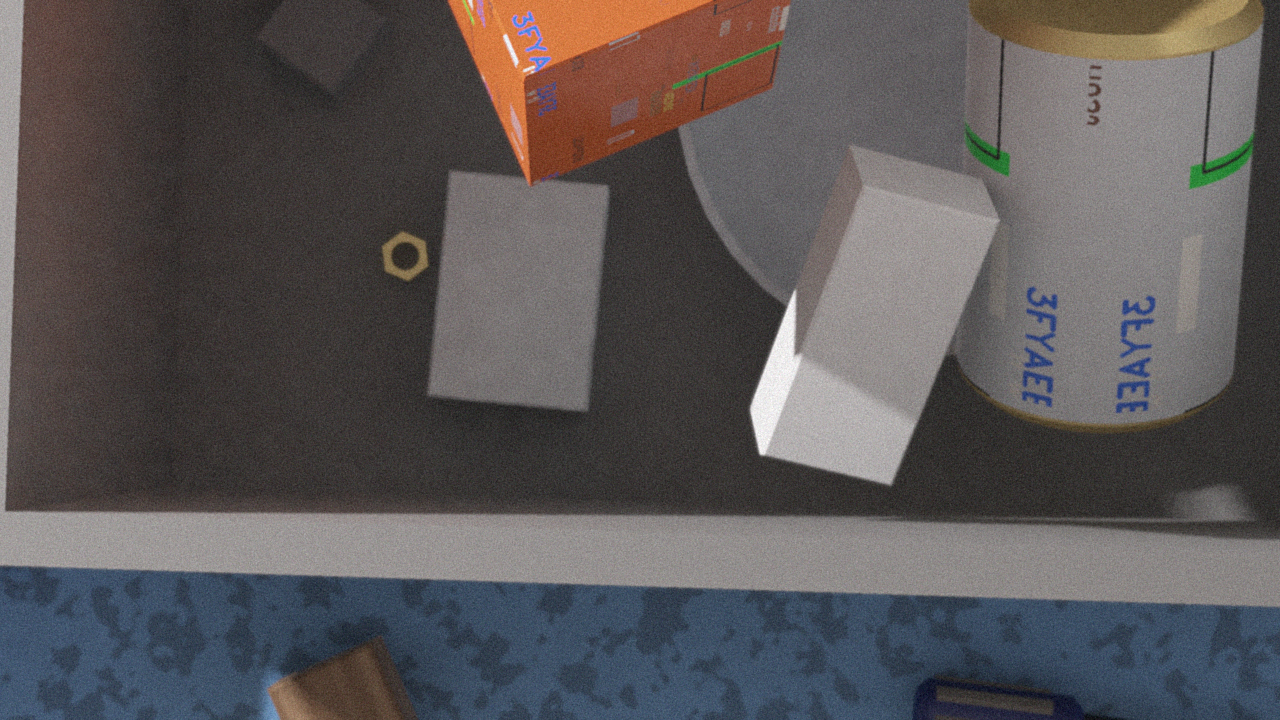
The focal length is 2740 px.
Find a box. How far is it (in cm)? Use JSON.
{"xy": [518, 291], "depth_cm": 79.0}
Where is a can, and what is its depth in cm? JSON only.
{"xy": [1109, 205], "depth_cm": 68.1}
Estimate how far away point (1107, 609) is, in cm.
82.7
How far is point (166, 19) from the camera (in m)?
0.790
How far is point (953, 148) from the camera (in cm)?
82.3
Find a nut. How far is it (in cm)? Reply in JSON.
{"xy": [394, 245], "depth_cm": 82.0}
